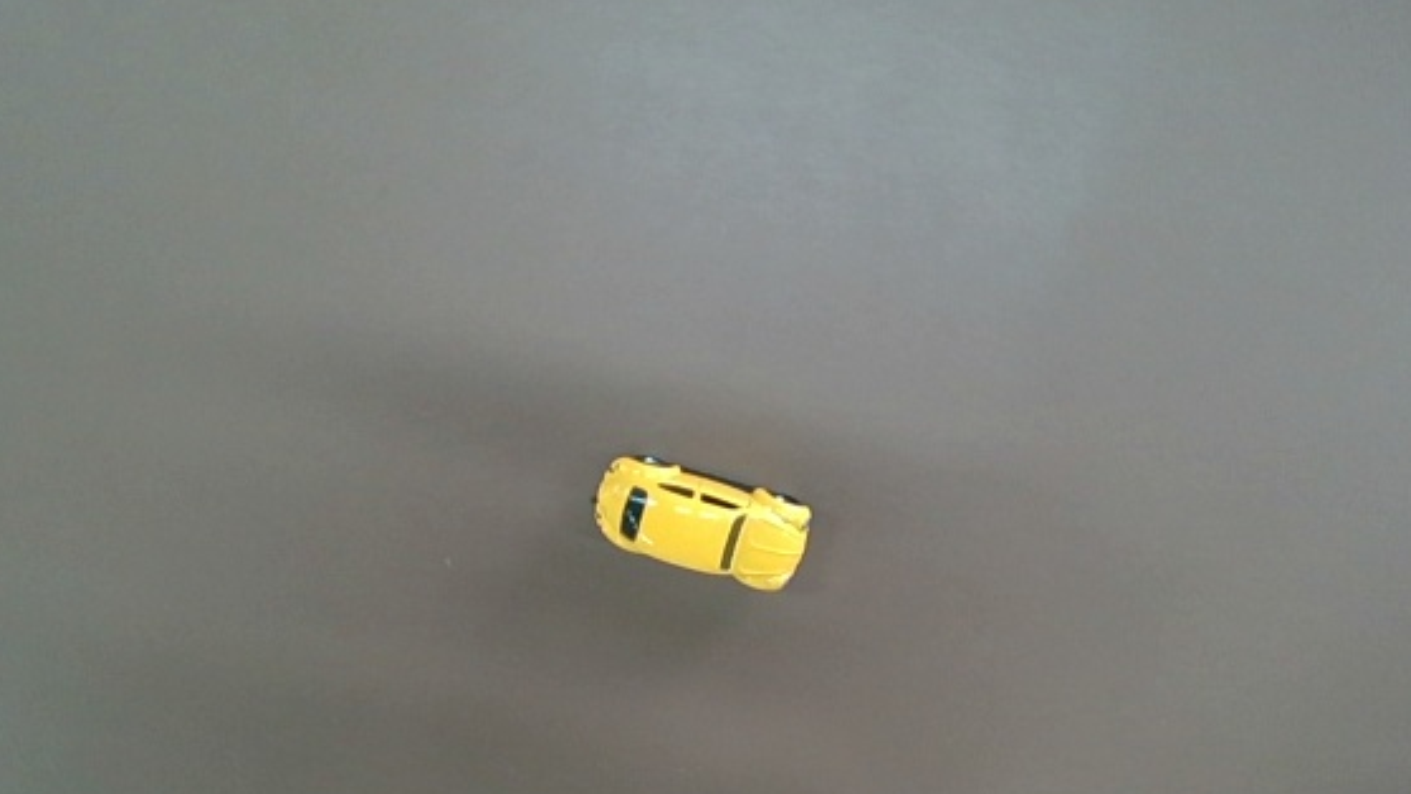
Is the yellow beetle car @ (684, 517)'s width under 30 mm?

no

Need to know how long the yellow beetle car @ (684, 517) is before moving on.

roughly 105 mm

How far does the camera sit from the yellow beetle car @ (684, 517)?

roughly 465 mm

